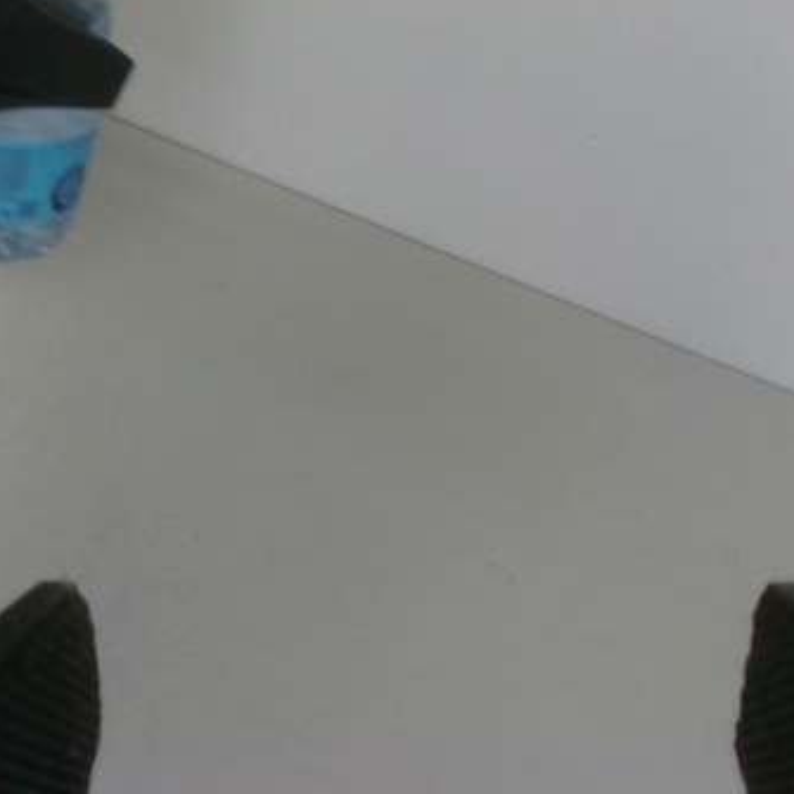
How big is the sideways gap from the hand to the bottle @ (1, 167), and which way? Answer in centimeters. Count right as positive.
-12.8
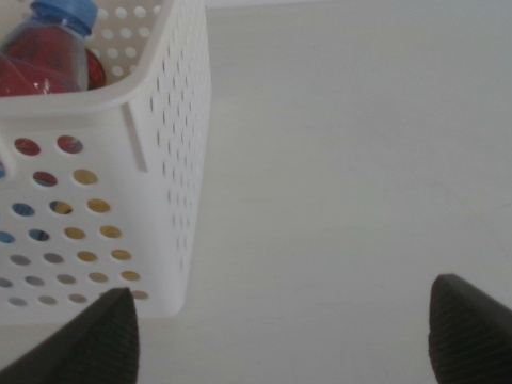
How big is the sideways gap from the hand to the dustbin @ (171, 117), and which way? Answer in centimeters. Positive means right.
-5.2
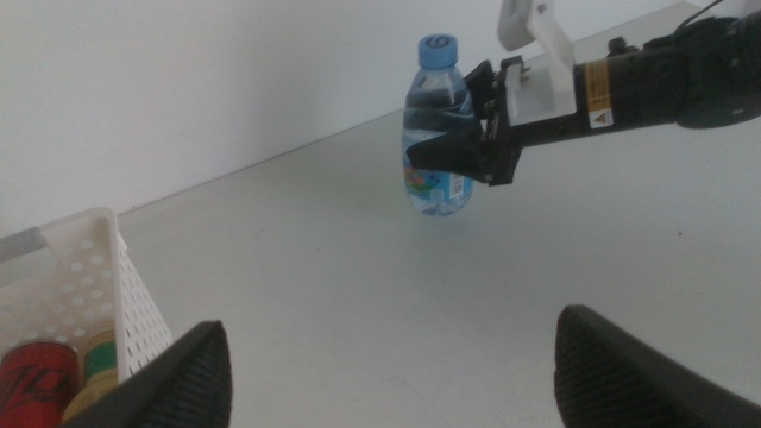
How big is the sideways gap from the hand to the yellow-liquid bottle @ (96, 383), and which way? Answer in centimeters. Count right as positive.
-20.2
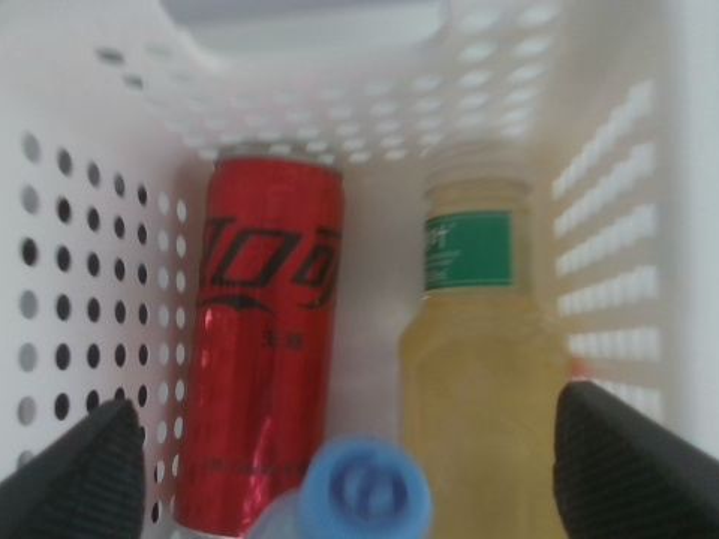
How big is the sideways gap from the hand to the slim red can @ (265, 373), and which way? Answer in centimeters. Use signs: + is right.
-2.8
